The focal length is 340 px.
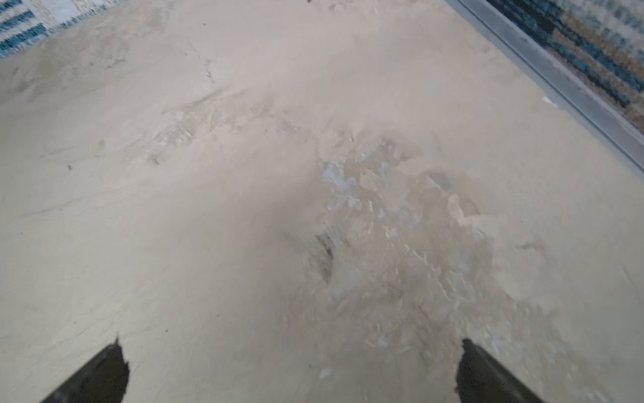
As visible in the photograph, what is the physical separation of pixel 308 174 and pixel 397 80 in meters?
0.079

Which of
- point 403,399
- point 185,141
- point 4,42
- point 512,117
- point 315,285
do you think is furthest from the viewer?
point 4,42

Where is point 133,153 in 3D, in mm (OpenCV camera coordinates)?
(-125, -30, 211)

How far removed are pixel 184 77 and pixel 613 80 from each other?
11.07 inches

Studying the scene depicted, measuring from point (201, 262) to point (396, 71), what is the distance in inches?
6.14

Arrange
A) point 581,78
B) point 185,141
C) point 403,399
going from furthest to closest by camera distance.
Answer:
point 581,78 > point 185,141 > point 403,399

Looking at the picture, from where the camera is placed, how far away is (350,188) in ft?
0.596

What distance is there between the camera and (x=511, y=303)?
15.1 cm

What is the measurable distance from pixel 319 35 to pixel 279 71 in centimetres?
3.9

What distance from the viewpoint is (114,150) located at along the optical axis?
0.704 ft

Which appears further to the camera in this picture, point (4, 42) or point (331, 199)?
point (4, 42)

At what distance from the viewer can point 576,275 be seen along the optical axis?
15.3 centimetres

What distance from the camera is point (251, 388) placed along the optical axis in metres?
0.149

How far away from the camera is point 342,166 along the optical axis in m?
0.188

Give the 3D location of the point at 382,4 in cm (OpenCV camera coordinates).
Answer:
(4.2, -13.2, 23.8)

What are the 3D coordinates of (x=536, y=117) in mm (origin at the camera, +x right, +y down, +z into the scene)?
(111, -42, 185)

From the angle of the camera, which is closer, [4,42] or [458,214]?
[458,214]

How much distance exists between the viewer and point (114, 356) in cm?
8.8

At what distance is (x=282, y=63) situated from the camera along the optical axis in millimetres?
227

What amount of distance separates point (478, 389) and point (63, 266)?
0.207 meters

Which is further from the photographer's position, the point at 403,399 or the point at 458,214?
the point at 458,214

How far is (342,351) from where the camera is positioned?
5.94 inches

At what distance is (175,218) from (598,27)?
276 millimetres
